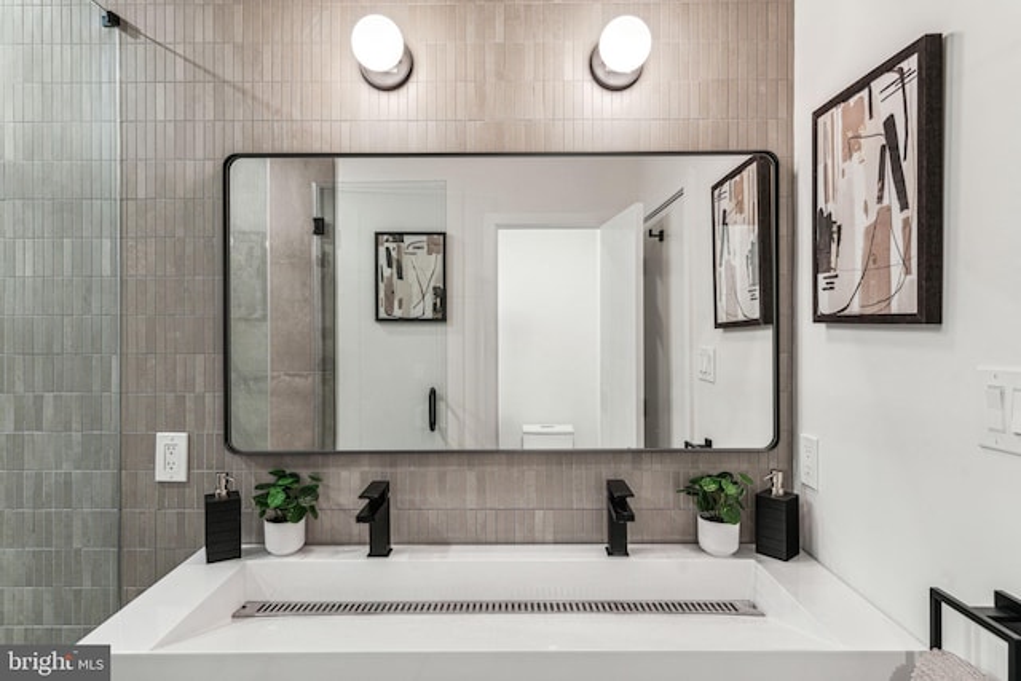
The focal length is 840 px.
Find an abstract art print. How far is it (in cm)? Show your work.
Position in the image: (879, 195)
Endpoints: (870, 322), (905, 48)
Apparent size = √((905 − 870)² + (322 − 48)²) = 276 px
True size ≈ 48.2 cm
Distance = focal length × true size ÷ apparent size = 840 × 48.2 ÷ 276 = 146.7 cm
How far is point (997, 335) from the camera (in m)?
1.24
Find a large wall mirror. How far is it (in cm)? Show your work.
Position in the image: (503, 302)
Endpoints: (225, 307), (776, 297)
Apparent size = √((776 − 225)² + (307 − 297)²) = 551 px
True size ≈ 121.3 cm
Distance = focal length × true size ÷ apparent size = 840 × 121.3 ÷ 551 = 184.9 cm
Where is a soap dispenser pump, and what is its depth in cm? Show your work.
Position in the image: (777, 520)
Endpoints: (774, 469), (779, 558)
Apparent size = √((779 − 774)² + (558 − 469)²) = 89 px
True size ≈ 18.9 cm
Distance = focal length × true size ÷ apparent size = 840 × 18.9 ÷ 89 = 178.4 cm
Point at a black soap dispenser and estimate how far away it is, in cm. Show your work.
Position in the image: (222, 522)
Endpoints: (220, 560), (225, 474)
Apparent size = √((225 − 220)² + (560 − 474)²) = 86 px
True size ≈ 18.3 cm
Distance = focal length × true size ÷ apparent size = 840 × 18.3 ÷ 86 = 178.7 cm
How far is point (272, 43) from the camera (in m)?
1.88
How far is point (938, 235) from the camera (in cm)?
134.4
